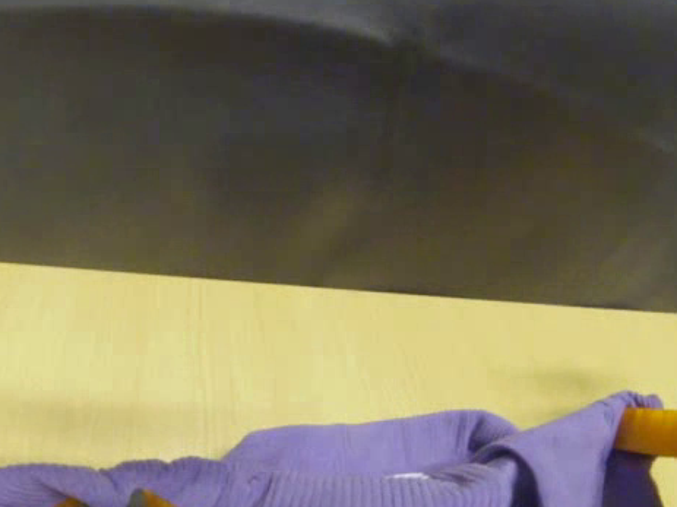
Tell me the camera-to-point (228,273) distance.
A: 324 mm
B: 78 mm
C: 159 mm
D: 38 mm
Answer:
A
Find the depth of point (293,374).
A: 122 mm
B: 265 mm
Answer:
B
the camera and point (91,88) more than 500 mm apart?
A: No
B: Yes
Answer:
A
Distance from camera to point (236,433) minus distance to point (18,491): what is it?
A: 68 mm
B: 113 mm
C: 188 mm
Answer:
B
